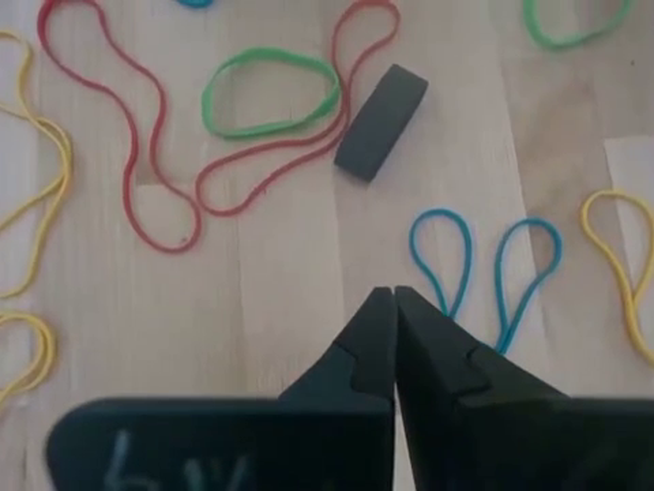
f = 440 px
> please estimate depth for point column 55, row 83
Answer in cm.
About 22.0 centimetres from the camera.
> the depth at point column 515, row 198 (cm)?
Point column 515, row 198 sits about 21.5 centimetres away.
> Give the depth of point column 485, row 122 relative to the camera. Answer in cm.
22.2 centimetres, roughly.
